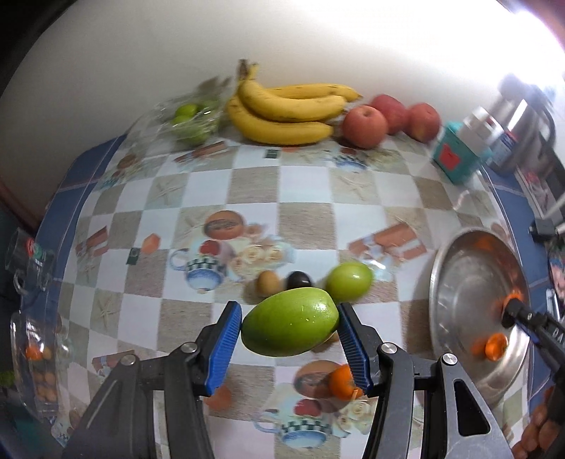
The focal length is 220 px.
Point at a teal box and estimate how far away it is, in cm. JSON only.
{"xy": [459, 155], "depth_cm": 24.0}
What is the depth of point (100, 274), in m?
0.229
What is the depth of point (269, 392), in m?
0.177
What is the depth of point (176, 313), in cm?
21.1
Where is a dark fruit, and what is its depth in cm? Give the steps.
Position in the image: (298, 280)
Endpoints: (285, 281), (310, 278)
Size in the image = sqrt((310 - 285)^2 + (281 - 278)^2) = 25 px
True size: about 2.5 cm
Distance = focal length * true size / size in the image = 220 * 2.5 / 25 = 22.0 cm
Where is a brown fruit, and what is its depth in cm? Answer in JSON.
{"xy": [267, 282], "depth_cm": 20.2}
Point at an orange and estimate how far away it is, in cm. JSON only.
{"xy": [341, 380], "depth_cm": 15.6}
